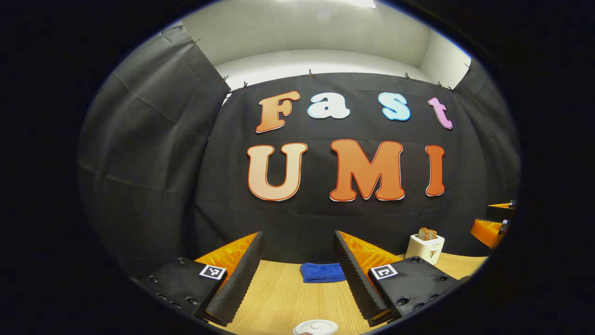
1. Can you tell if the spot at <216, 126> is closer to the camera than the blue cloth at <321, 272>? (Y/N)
N
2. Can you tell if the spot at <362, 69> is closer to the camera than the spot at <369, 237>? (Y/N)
N
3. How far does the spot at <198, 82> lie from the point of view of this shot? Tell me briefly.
Estimated at 64.6 centimetres.
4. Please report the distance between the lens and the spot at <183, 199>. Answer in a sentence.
I'd estimate 59.2 centimetres.
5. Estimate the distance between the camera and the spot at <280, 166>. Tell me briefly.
Around 72.1 centimetres.
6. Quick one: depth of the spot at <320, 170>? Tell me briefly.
Somewhere near 67.4 centimetres.
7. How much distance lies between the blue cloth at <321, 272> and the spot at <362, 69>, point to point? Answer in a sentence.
That's roughly 165.2 centimetres.
